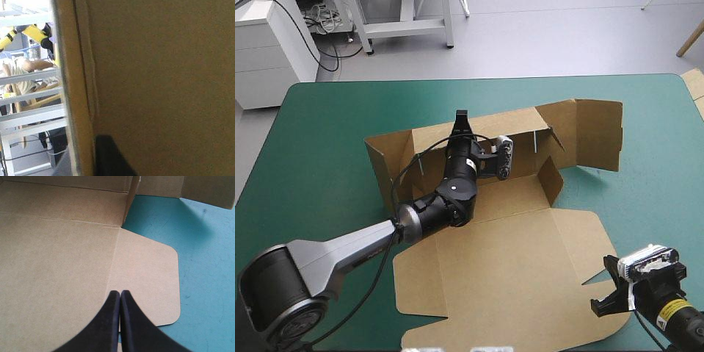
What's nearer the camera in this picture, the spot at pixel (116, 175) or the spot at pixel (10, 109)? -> spot at pixel (116, 175)
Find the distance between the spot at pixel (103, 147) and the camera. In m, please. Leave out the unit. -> 0.11
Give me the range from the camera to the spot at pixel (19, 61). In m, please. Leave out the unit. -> 3.50
